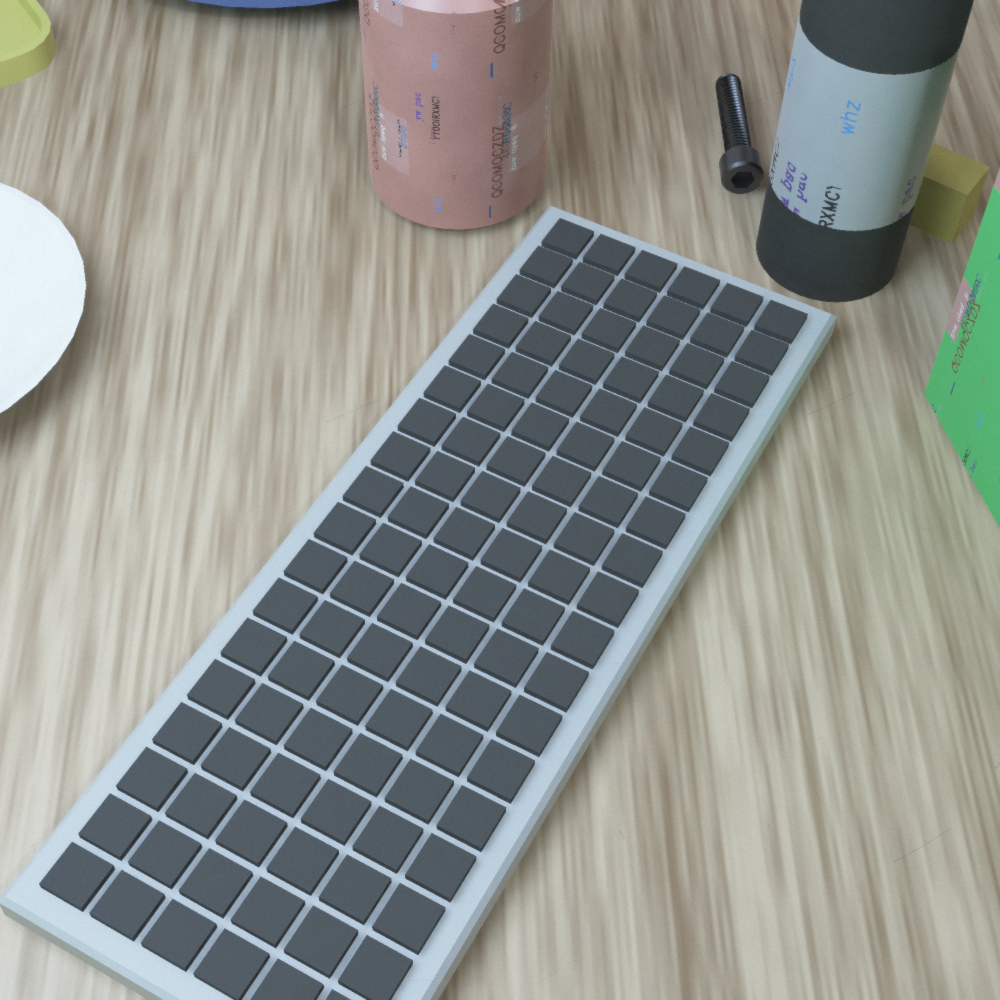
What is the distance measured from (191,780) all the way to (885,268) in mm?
349

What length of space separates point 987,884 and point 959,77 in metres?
0.409

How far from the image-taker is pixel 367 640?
0.546 meters

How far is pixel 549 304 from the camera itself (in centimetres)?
64.3

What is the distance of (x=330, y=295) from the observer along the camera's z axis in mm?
668

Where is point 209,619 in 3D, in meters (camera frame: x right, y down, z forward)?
(-0.102, 0.042, 0.570)

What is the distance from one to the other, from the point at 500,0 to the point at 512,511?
19.0cm

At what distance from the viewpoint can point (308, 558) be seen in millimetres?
566

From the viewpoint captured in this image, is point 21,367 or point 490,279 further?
point 490,279

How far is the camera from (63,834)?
0.504 m

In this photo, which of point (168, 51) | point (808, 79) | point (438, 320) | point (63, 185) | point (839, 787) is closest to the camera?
point (839, 787)

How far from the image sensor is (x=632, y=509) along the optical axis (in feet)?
1.919

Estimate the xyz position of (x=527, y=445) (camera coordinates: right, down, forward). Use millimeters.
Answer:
(10, -20, 599)

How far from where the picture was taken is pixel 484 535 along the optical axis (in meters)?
0.573

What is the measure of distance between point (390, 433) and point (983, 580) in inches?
8.78

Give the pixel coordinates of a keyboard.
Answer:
(430, 639)

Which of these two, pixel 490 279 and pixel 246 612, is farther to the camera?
pixel 490 279

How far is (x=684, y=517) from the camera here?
58.1 centimetres
